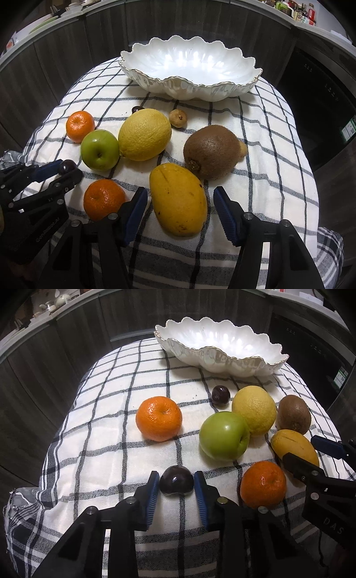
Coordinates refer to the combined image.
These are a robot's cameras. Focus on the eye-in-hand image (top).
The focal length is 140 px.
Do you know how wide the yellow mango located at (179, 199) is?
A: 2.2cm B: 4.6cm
B
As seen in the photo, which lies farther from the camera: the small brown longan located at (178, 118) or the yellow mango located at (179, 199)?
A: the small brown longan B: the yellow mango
A
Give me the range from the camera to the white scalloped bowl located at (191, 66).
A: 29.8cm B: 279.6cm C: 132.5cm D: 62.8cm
A
